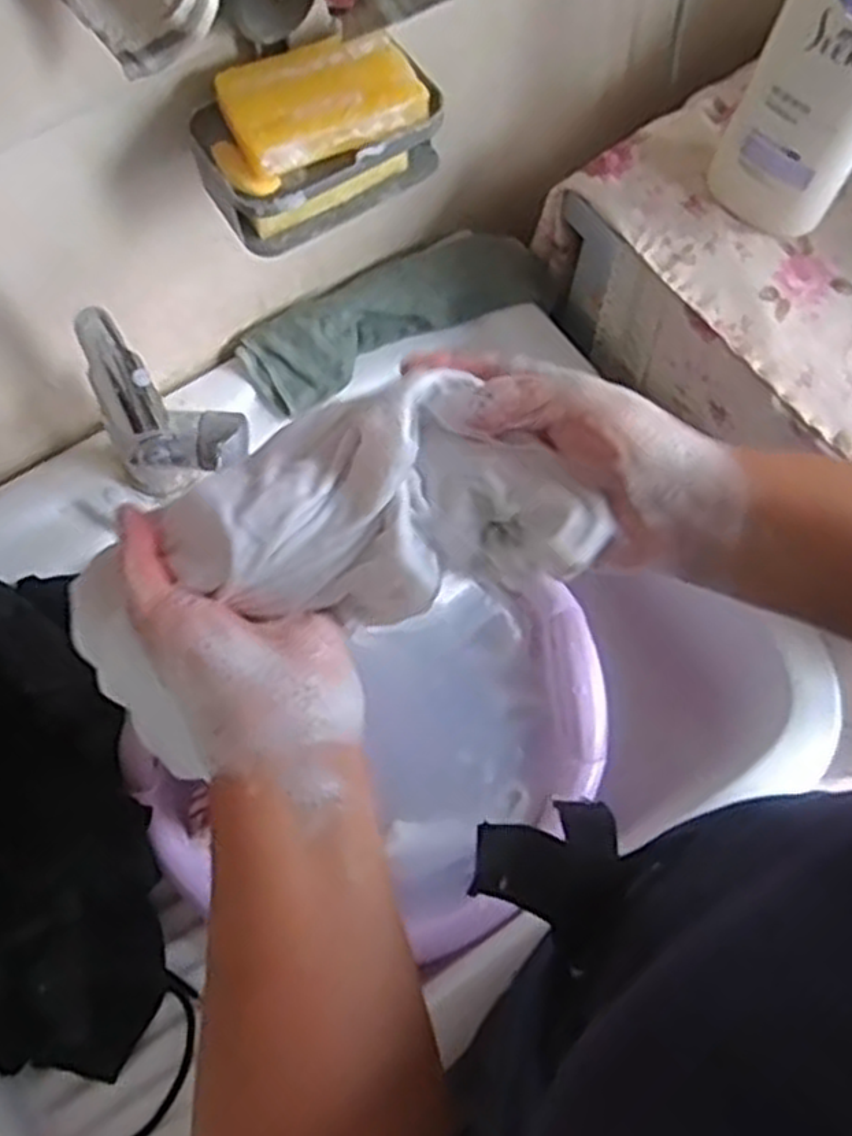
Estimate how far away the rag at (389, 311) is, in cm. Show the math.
Endpoints: (246, 381), (530, 250)
Real span ≈ 25.2 cm
Span in pixels = √((530 - 246)² + (381 - 250)²) = 313 px
Focal length ≈ 980 px
Depth = focal length · real span / span in pixels = 980 · 25.2 / 313 = 78.9 cm
